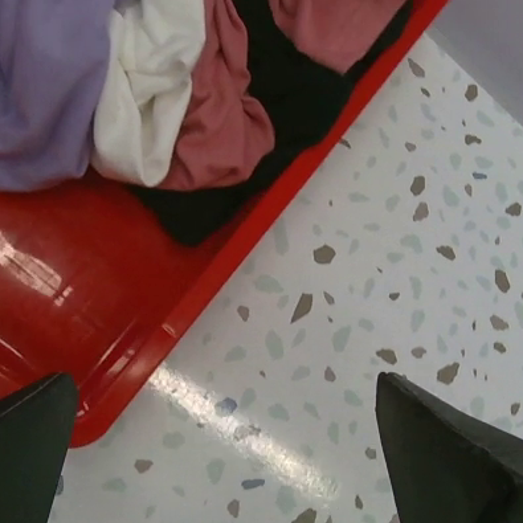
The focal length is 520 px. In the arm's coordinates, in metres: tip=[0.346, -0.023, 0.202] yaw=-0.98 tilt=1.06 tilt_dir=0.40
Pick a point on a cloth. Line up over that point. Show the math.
Cloth: at (156, 33)
Going straight down, the gripper lands at: (135, 391)
Gap right in the image ≈ -0.009 m (as if seen from straight overhead; perspective puts the point's pixel right of the landing spot)
Gap up in the image ≈ 0.191 m
Image right, in the arm's axes = (cos(yaw), sin(yaw)) = (cos(-0.98), sin(-0.98)) = (0.557, -0.830)
Image up, in the arm's axes = (-sin(yaw), cos(yaw)) = (0.830, 0.557)
Move = gap right × image right + gap up × image up = -0.009 × (0.557, -0.830) + 0.191 × (0.830, 0.557) = (0.154, 0.114) m
New position = tip + move = (0.346, -0.023) + (0.154, 0.114) = (0.500, 0.091) m
Length of the move = √(0.154² + 0.114²) = 0.192 m
Lined up to begin with (within 0.02 m)? 0.192 ≥ 0.02, so no
